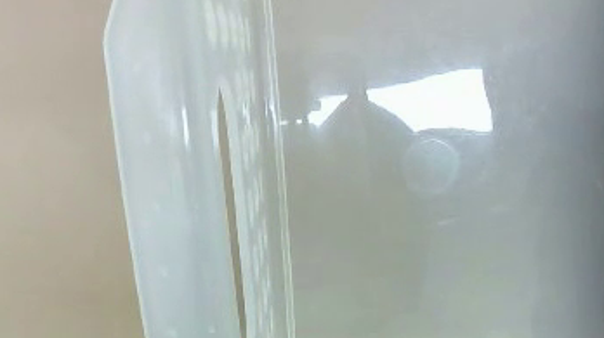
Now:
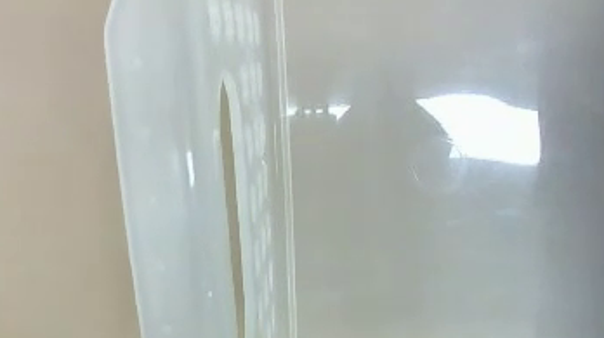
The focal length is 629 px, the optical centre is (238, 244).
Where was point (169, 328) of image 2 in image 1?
moved
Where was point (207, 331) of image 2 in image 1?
moved
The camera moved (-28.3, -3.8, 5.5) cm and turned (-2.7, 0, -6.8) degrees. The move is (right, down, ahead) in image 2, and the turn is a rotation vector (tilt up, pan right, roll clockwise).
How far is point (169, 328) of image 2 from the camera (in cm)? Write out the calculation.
In image 1: it moved, so can't triangulate
Depth ≈ 9.6 cm
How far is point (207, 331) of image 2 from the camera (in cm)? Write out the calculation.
In image 1: it moved, so can't triangulate
Depth ≈ 9.9 cm
